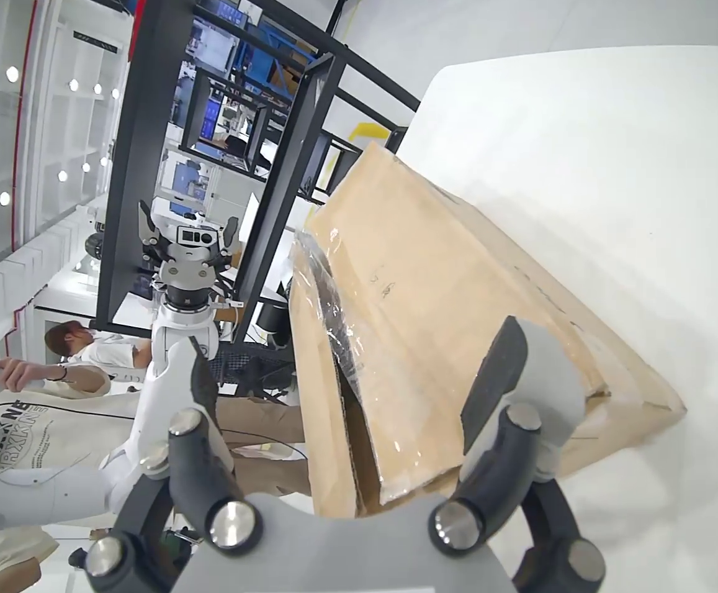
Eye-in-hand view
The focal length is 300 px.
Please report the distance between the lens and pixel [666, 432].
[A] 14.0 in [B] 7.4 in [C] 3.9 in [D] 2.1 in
B

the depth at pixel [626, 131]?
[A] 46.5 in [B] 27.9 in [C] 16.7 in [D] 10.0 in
D

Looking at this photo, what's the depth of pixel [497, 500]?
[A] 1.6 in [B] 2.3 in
B

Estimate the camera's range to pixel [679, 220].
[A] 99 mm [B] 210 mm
B

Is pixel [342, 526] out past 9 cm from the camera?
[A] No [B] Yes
A

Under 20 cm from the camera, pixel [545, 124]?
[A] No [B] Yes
A

